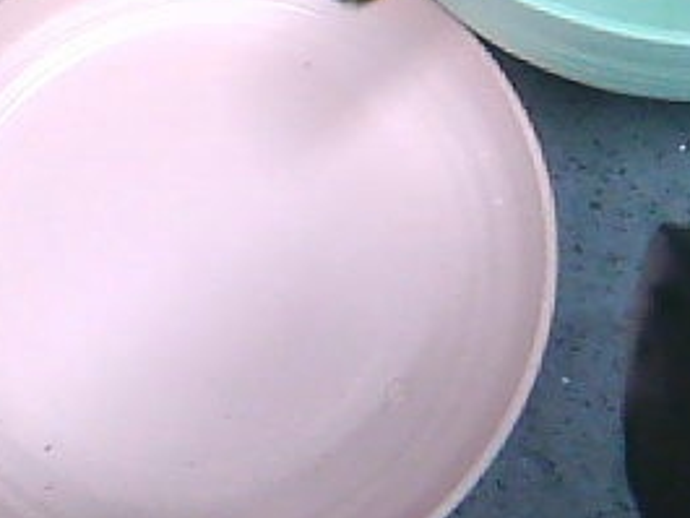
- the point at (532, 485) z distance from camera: 342 millimetres
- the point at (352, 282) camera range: 359 millimetres
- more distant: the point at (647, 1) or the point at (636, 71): the point at (647, 1)
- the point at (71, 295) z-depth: 362 millimetres
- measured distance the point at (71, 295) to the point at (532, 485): 134 millimetres
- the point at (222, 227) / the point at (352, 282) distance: 41 millimetres
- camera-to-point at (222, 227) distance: 366 millimetres
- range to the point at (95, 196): 371 millimetres
